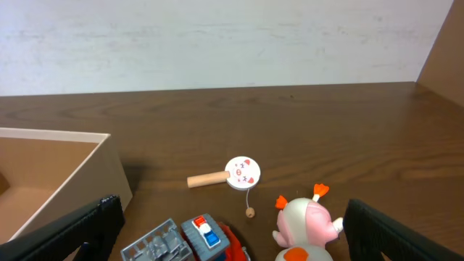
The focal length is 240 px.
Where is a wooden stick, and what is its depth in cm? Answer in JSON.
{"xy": [214, 177], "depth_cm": 32.5}
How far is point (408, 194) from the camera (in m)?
0.31
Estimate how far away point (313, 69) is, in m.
0.60
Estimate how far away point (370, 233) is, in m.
0.08
